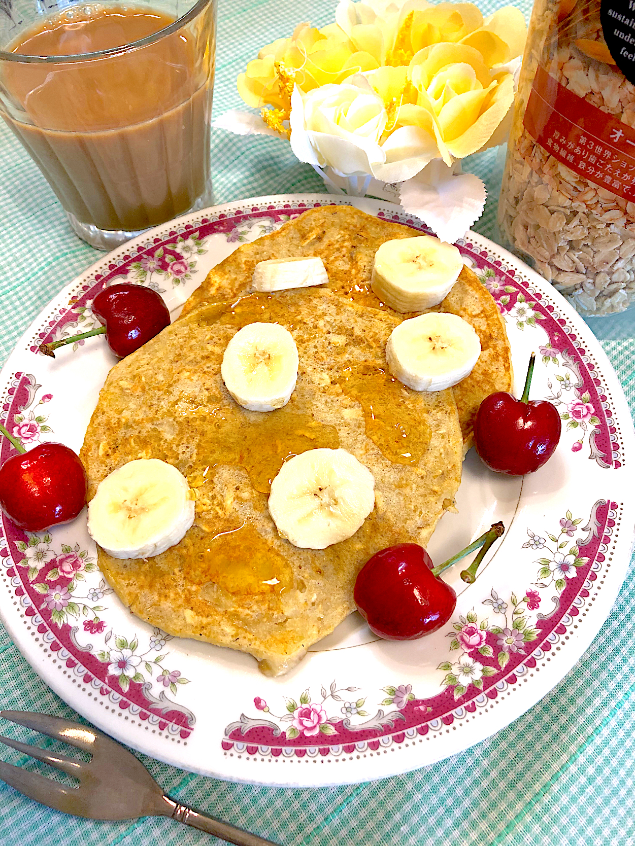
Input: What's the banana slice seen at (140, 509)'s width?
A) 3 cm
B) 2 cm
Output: A
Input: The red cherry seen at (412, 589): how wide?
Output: 3 cm
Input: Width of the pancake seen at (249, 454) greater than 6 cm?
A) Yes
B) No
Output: A
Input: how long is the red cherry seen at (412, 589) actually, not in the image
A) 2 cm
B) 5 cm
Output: B
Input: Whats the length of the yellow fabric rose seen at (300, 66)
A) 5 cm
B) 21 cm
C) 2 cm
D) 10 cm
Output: A
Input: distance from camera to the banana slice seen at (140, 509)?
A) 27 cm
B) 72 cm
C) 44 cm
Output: A
